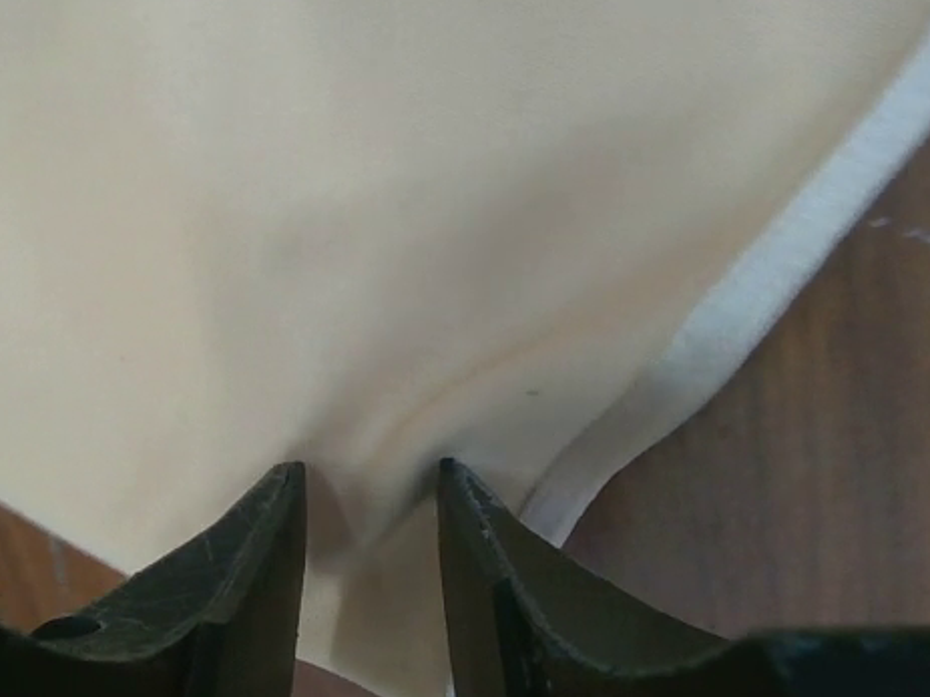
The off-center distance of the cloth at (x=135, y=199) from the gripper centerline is two inches to the left.
